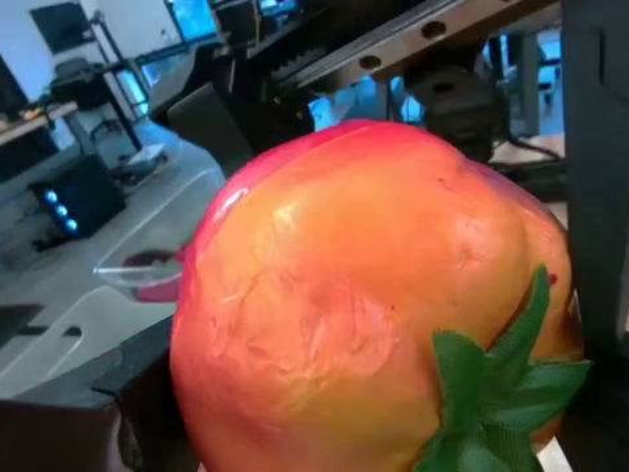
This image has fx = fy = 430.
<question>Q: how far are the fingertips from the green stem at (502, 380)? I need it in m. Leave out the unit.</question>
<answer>0.050</answer>
